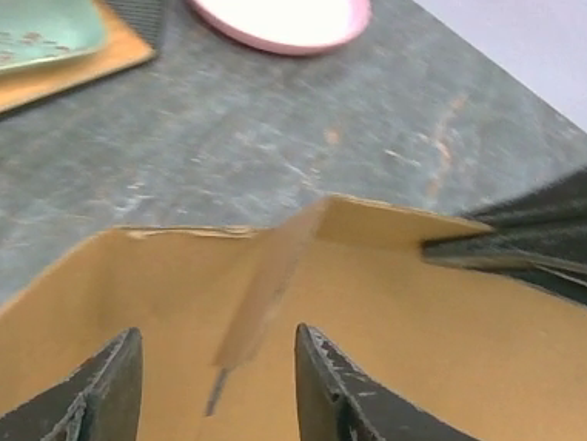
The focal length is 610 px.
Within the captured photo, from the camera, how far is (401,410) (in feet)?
0.324

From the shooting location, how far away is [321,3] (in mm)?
667

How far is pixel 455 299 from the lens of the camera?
0.806 feet

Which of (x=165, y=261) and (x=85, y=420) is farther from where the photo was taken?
(x=165, y=261)

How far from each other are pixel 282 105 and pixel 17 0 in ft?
0.800

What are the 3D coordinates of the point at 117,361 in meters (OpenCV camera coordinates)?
(-0.035, 0.028, 0.117)

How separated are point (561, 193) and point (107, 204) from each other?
33.2 cm

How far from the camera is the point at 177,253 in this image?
221 mm

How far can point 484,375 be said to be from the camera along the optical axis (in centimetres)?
27.5

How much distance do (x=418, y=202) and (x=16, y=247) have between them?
33.1 cm

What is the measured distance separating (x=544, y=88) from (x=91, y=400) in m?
0.719

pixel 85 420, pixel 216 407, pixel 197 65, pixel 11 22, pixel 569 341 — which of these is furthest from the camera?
pixel 197 65

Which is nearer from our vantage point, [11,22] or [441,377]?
[441,377]

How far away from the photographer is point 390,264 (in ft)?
0.757

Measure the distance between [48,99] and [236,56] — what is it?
0.618 feet

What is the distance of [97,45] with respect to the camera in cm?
47.7

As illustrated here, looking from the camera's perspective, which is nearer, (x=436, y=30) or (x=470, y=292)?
(x=470, y=292)

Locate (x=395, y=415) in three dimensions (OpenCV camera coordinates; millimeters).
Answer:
(16, 31, 96)

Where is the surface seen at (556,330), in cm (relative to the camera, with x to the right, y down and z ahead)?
(11.0, 4.7, 26.3)

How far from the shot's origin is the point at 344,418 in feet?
0.311

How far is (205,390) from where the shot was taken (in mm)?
281

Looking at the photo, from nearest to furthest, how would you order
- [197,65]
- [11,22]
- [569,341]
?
[569,341] → [11,22] → [197,65]

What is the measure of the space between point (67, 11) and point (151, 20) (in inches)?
2.82
